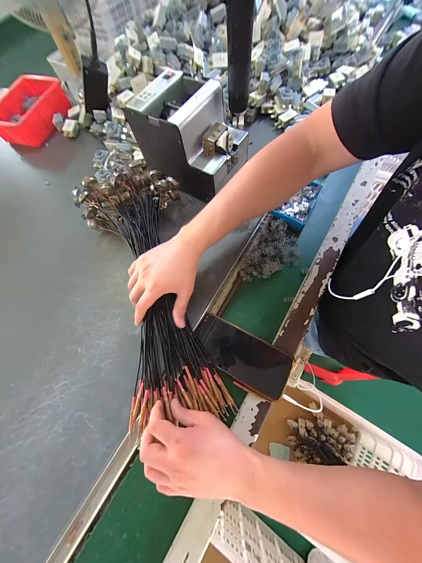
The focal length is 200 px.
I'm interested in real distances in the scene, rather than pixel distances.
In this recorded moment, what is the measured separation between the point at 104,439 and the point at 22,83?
34.93 inches

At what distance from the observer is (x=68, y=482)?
0.914 ft

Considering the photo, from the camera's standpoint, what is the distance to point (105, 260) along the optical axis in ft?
1.322

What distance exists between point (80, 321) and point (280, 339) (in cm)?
35.9

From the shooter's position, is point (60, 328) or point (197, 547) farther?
point (60, 328)

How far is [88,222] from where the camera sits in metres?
0.408

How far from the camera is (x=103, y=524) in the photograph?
28.8cm

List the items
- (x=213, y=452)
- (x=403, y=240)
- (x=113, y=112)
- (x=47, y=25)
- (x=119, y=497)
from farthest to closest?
(x=47, y=25) → (x=113, y=112) → (x=119, y=497) → (x=403, y=240) → (x=213, y=452)

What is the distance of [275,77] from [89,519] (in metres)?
0.919

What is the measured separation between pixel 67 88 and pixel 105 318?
728mm

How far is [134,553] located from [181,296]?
356 millimetres

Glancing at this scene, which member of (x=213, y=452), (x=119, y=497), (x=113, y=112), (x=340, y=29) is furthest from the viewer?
(x=340, y=29)

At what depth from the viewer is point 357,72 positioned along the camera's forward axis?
50.5 cm

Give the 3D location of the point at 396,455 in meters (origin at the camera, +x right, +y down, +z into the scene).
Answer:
(0.604, 0.568, 0.652)

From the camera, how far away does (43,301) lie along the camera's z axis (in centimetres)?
39.2

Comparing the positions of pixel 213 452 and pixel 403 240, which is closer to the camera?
pixel 213 452

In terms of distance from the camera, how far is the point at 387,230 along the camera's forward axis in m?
0.266

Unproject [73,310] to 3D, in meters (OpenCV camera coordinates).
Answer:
(-0.258, 0.054, 0.375)

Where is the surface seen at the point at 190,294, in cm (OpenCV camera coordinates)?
(-3.3, 2.1, 31.3)

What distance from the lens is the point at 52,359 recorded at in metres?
0.343

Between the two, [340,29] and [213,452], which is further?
[340,29]

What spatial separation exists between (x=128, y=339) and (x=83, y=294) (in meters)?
0.135

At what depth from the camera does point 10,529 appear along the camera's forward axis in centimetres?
26.6
